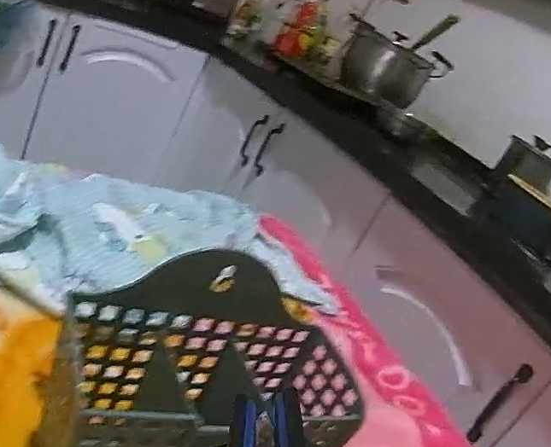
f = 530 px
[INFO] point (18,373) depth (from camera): 13.2 inches.
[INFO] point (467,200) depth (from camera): 32.1 inches.
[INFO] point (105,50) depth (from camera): 50.7 inches.
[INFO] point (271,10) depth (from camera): 71.5 inches.
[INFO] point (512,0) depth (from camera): 51.4 inches.
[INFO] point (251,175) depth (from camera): 45.8 inches.
